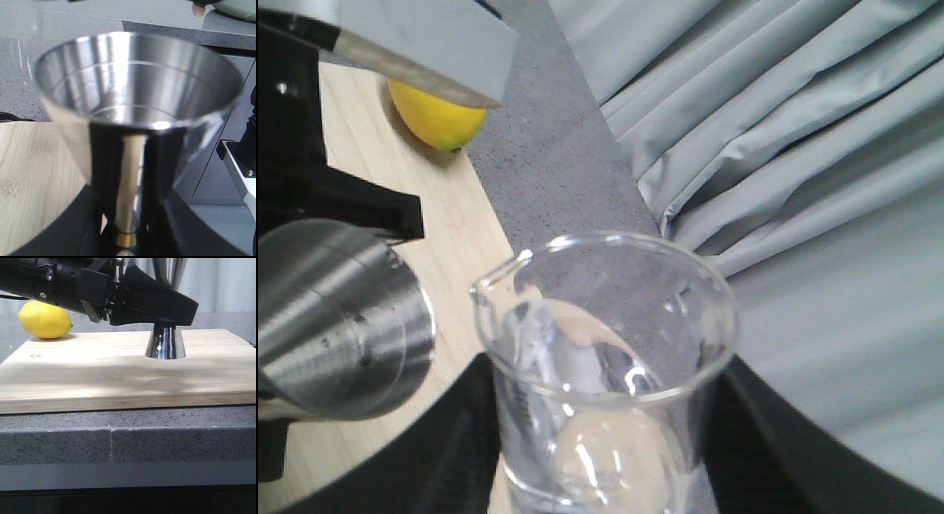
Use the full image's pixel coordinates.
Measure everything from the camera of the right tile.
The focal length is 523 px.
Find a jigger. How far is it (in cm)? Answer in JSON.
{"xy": [339, 321], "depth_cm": 13.3}
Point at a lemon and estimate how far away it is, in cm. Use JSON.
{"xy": [442, 117], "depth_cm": 35.3}
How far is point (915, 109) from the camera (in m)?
0.54
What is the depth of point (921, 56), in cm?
53.0
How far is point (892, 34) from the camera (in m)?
0.56
